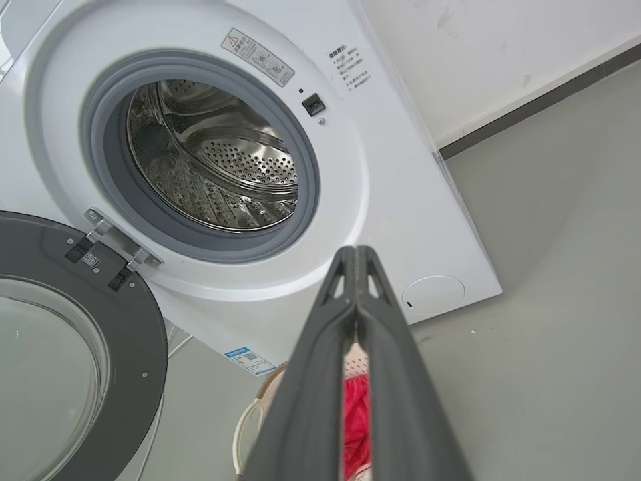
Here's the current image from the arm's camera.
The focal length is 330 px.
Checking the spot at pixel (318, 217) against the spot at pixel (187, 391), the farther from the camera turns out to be the spot at pixel (187, 391).
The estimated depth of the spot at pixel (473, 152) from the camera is 39 inches.
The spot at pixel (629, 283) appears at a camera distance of 19 inches.
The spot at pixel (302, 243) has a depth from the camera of 22 inches.
